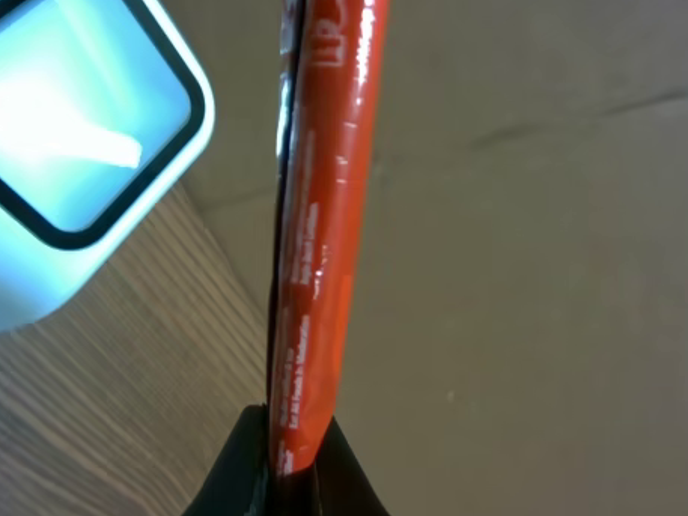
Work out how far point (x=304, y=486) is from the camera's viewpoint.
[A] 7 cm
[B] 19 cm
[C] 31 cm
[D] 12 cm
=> A
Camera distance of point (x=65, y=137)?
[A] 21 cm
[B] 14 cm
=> B
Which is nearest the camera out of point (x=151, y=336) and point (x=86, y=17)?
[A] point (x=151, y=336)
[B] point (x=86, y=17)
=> B
